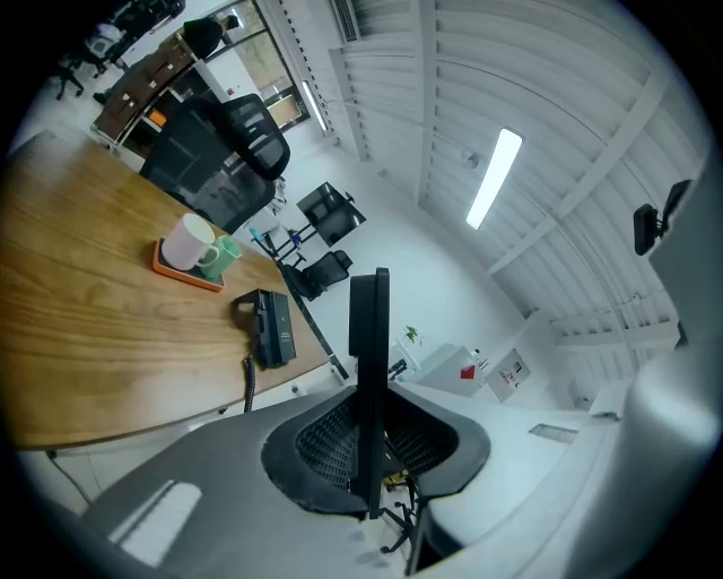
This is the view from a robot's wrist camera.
[INFO] the spot at pixel column 462, row 281 depth beyond the handset at column 272, row 328: 1.76 metres
[INFO] straight-line distance the handset at column 272, row 328 to the spot at pixel column 342, row 174: 3.58 metres
[INFO] real distance the spot at pixel column 329, row 199 to the spot at pixel column 462, row 281: 2.29 metres
[INFO] farther item, the spot at pixel column 342, row 174 vs the spot at pixel column 408, row 235: the spot at pixel column 342, row 174
[INFO] depth at the spot at pixel column 377, row 210: 2.64 metres
[INFO] the spot at pixel column 329, row 199 depth beyond the spot at pixel column 465, row 156: 1.31 metres
[INFO] lens-to-spot at pixel column 437, row 146 distance: 1.60 metres
